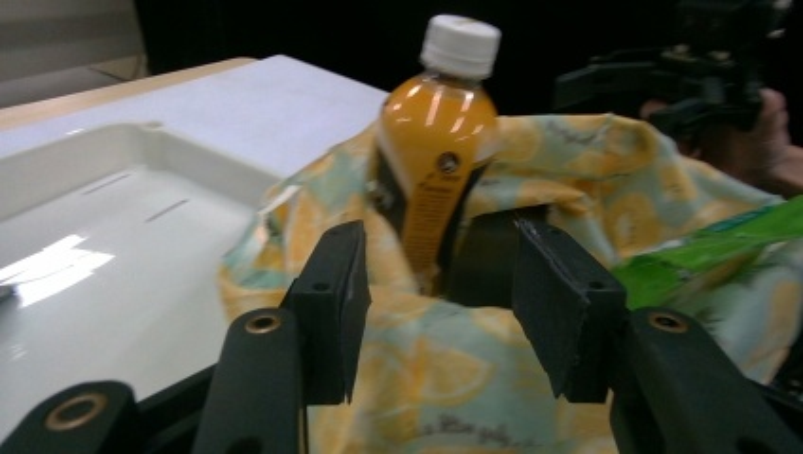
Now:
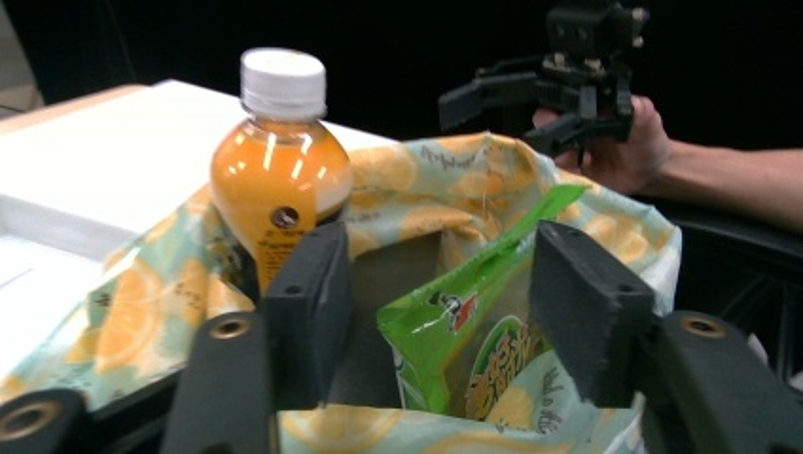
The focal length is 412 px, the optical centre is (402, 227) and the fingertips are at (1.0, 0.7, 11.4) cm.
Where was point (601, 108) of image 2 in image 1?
[728, 95]
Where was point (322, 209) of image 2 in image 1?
[479, 159]
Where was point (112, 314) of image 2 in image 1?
[291, 231]
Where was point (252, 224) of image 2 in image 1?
[417, 166]
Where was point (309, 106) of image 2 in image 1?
[481, 66]
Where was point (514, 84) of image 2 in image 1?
[630, 71]
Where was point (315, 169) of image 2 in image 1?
[473, 124]
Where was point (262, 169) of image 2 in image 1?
[427, 120]
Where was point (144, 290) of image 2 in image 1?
[312, 216]
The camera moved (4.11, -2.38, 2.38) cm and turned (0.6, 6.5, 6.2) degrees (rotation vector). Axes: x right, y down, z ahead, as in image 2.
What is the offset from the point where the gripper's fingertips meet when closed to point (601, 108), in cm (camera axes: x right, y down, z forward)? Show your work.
Match in image 1: (728, 95)
Lens distortion: small
Without the rotation = (728, 95) rotated by (-0.6, -6.5, -6.2) degrees = (643, 80)
Shift in x = 643 − 601 = 42 px
Pixels from centre = 643 − 402 = 241 px
Depth = (focal length × move right − pixels from centre × move ahead) ÷ shift = (412 × 4.11 − 241 × 2.38) ÷ 42 = (1693.32 − 573.58) ÷ 42 = 1119.74 ÷ 42 = 26.7 cm
Right of the camera = (x − centre x) × depth ÷ focal length = (601 − 402) × 26.7 ÷ 412 = 12.9 cm
Down from the camera = (y − centre y) × depth ÷ focal length = (108 − 227) × 26.7 ÷ 412 = -7.7 cm
From the fingertips = (right, down, depth) − fingertips = (12.9, -7.7, 26.7) − (1.0, 0.7, 11.4) = (11.9, -8.4, 15.3) cm
Would the fingertips close on that exact spot? no
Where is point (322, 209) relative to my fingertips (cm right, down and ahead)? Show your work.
Match in image 1: (479, 159)
Lens distortion: small
Without the rotation = (479, 159) rotated by (-0.6, -6.5, -6.2) degrees = (424, 159)
Shift in x = 424 − 322 = 102 px
Pixels from centre = 424 − 402 = 22 px
Depth = (focal length × move right − pixels from centre × move ahead) ÷ shift = (412 × 4.11 − 22 × 2.38) ÷ 102 = (1693.32 − 52.36) ÷ 102 = 1640.96 ÷ 102 = 16.1 cm
Right of the camera = (x − centre x) × depth ÷ focal length = (322 − 402) × 16.1 ÷ 412 = -3.1 cm
Down from the camera = (y − centre y) × depth ÷ focal length = (209 − 227) × 16.1 ÷ 412 = -0.7 cm
From the fingertips = (right, down, depth) − fingertips = (-3.1, -0.7, 16.1) − (1.0, 0.7, 11.4) = (-4.1, -1.4, 4.7) cm
Would the fingertips close on that exact spot? no
